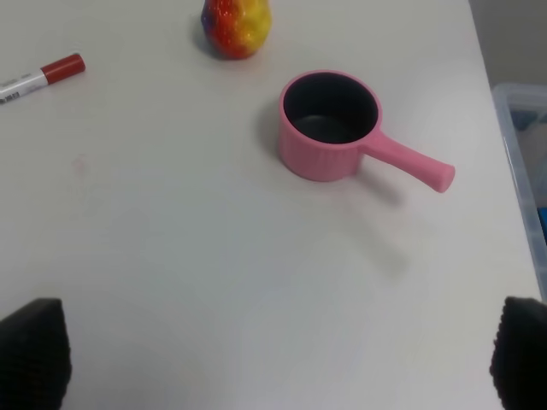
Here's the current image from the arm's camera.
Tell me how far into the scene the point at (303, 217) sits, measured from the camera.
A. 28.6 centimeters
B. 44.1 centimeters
B. 44.1 centimeters
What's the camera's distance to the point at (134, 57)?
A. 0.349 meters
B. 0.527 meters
B. 0.527 meters
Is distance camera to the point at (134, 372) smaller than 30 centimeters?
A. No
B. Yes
A. No
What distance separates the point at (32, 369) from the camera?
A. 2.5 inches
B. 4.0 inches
B. 4.0 inches
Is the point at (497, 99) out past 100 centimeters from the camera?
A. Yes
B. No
B. No
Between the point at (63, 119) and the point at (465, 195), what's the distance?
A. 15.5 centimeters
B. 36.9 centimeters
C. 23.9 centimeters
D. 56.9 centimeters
B. 36.9 centimeters
